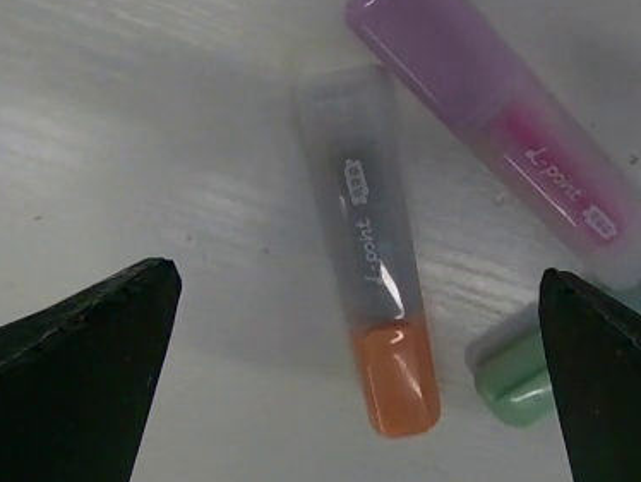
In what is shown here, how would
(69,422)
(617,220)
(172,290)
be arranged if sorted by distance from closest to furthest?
1. (69,422)
2. (172,290)
3. (617,220)

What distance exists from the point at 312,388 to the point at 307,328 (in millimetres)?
23

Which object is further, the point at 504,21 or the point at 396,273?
the point at 396,273

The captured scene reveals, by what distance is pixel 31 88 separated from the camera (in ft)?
0.589

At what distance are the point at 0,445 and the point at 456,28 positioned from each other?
0.416 feet

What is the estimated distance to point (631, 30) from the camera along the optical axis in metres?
0.169

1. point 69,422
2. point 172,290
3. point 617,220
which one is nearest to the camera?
point 69,422

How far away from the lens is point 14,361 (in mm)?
93

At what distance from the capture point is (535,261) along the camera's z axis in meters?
0.201

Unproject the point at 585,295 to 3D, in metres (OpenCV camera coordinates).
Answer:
(0.048, 0.010, 0.120)

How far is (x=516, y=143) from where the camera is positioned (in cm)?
17.0

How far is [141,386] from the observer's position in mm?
138

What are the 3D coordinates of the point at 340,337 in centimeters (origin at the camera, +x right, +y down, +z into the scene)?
(0.7, 3.0, 21.3)

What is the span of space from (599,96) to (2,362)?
15.6cm

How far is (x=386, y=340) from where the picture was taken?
0.649 feet

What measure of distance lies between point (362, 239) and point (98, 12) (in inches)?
3.55

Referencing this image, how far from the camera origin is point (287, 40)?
0.173m

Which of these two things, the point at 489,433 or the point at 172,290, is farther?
the point at 489,433

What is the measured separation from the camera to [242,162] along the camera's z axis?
0.616ft

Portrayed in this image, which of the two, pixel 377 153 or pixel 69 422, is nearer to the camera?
pixel 69 422

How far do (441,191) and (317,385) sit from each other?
0.077 m

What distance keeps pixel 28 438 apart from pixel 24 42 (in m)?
0.115

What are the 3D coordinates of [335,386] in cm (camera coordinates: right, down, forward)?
(0.5, 4.7, 22.2)
